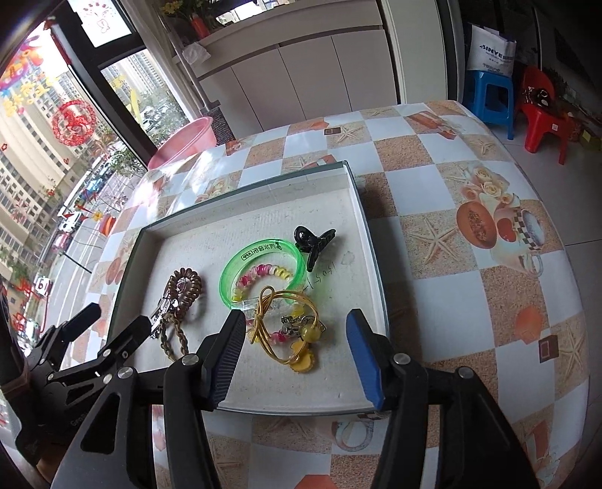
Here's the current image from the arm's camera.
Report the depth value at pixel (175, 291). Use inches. That's 8.4 inches.
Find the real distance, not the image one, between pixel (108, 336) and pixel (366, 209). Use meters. Somewhere around 0.321 meters.
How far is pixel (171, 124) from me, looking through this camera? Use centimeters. Approximately 112.6 centimeters.
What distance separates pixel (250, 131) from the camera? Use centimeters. Its depth is about 133.8 centimeters.
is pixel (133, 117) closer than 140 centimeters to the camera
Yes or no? Yes
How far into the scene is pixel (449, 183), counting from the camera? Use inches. Somewhere near 7.6 inches.
